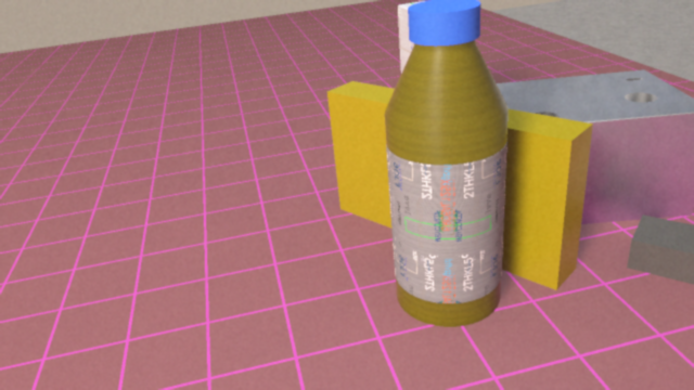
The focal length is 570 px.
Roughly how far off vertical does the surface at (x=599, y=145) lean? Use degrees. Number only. 0
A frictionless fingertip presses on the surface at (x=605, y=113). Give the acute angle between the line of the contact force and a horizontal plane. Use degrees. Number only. 90
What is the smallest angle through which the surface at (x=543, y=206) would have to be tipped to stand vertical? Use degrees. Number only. 0
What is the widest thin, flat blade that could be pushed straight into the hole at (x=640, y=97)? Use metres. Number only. 0.018
